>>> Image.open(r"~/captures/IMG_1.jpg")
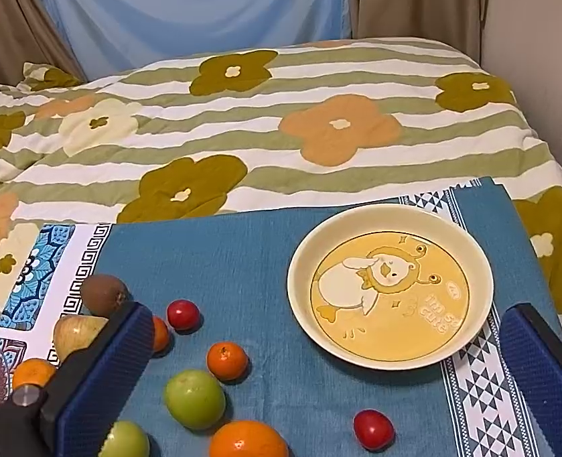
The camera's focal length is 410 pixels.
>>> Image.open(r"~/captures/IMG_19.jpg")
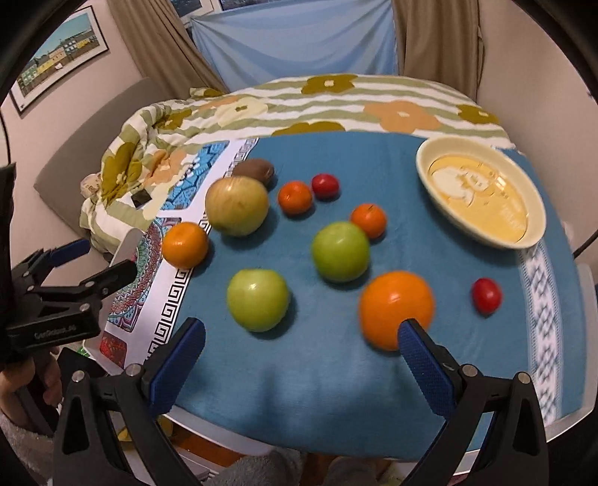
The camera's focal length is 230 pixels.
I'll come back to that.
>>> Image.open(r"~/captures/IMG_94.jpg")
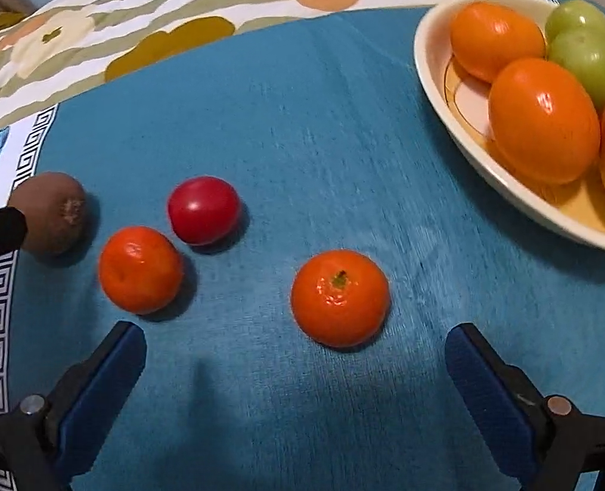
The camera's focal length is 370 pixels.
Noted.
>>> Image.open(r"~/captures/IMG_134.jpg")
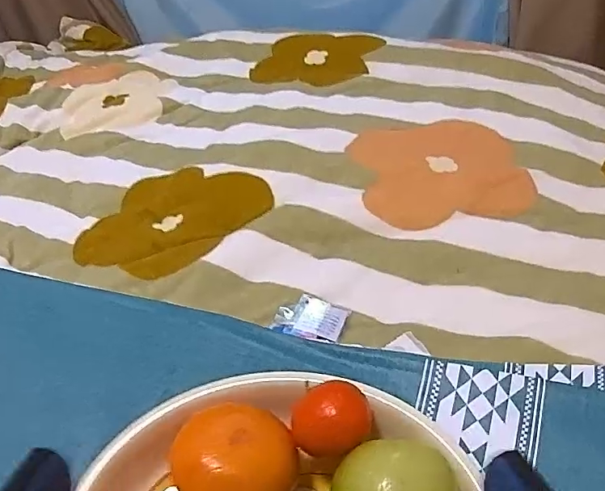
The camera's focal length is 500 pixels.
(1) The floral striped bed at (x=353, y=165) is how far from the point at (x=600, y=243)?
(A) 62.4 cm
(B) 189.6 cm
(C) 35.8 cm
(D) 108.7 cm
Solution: C
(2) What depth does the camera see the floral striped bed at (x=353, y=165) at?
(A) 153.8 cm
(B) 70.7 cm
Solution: B
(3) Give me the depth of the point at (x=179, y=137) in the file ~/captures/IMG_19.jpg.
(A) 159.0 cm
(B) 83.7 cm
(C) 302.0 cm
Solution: B
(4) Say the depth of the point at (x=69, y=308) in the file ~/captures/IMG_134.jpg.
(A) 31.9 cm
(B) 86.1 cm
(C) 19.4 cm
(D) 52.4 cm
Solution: A
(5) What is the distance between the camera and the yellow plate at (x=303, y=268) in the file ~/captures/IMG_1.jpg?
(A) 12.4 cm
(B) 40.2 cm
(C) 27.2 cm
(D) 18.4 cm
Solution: B
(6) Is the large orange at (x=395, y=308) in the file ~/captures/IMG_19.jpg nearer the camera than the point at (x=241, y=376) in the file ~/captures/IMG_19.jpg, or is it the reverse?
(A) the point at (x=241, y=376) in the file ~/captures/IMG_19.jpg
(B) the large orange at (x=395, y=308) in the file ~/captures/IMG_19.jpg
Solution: B
